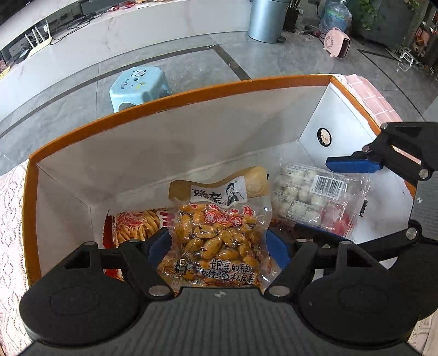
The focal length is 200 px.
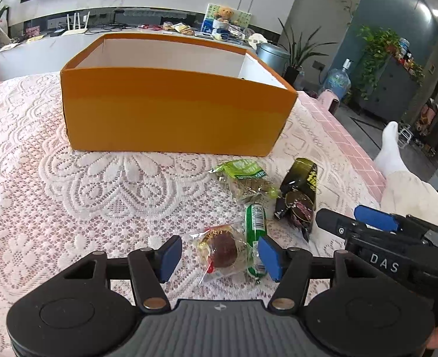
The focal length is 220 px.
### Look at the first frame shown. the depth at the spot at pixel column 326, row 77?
167 millimeters

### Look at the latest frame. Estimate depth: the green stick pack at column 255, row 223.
219 millimeters

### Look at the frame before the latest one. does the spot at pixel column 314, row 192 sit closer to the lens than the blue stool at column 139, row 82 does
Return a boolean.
true

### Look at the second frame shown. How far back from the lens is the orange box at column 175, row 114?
251 millimeters

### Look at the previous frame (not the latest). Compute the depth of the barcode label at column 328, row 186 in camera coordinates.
166 millimeters

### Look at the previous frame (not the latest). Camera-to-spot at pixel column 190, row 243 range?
132 millimeters

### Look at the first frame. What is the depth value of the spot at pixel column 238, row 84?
147 millimeters

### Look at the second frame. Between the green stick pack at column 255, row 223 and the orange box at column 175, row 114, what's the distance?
154 millimeters

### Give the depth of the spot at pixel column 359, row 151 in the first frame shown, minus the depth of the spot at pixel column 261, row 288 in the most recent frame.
-56 millimeters

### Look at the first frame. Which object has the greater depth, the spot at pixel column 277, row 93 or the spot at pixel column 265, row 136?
the spot at pixel column 265, row 136

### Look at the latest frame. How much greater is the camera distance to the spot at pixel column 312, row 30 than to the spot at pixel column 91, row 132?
1485 millimeters

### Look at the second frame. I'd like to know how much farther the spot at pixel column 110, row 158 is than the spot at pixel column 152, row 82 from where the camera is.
48 millimeters

